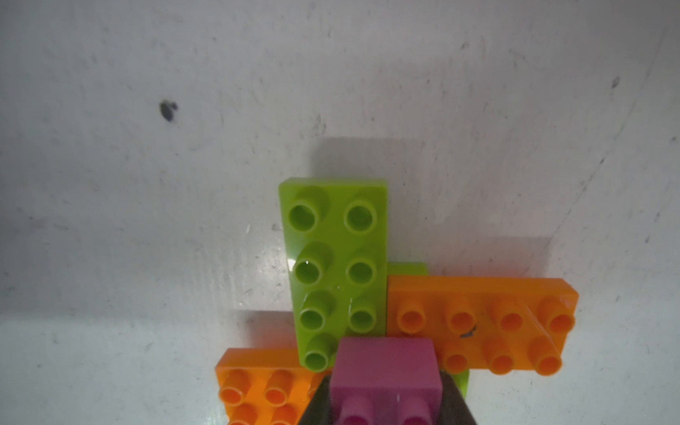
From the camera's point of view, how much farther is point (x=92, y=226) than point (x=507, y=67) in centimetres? approx. 2 cm
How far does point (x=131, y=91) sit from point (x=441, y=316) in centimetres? approx. 12 cm
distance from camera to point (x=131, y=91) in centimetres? approx. 9 cm
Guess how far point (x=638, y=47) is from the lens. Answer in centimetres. approx. 8 cm
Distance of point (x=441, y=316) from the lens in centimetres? approx. 9 cm
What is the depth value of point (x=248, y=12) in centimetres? approx. 8 cm
